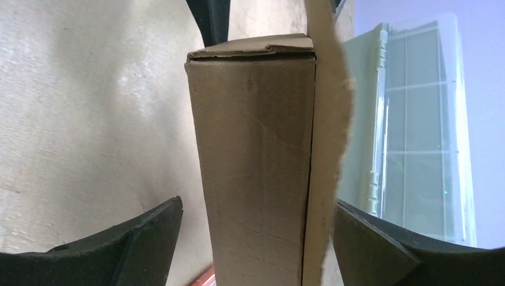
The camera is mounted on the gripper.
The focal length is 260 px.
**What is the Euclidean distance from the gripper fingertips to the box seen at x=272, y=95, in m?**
0.062

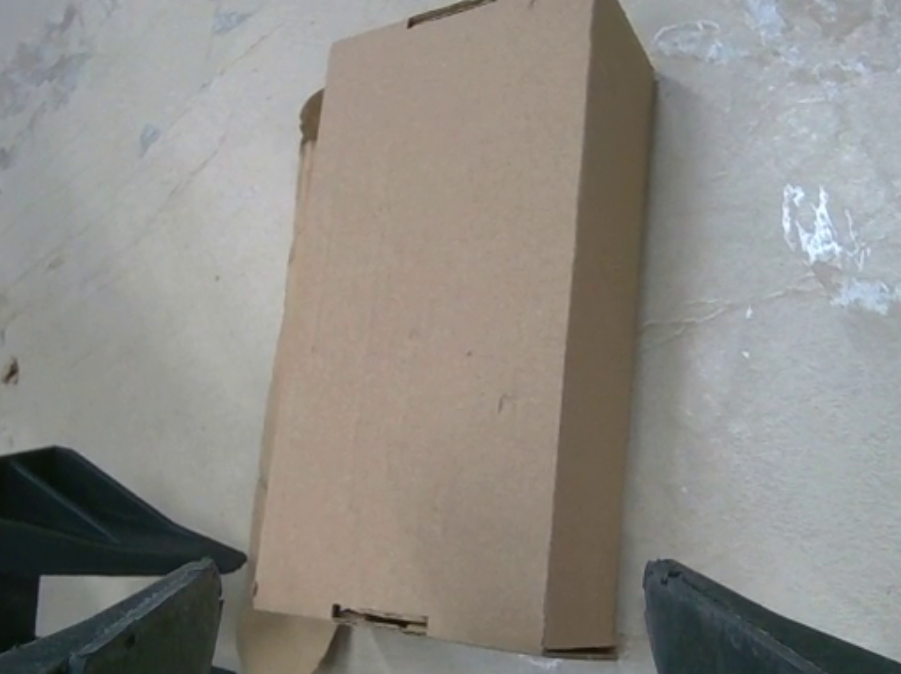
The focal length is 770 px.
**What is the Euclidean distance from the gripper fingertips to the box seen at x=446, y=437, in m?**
0.051

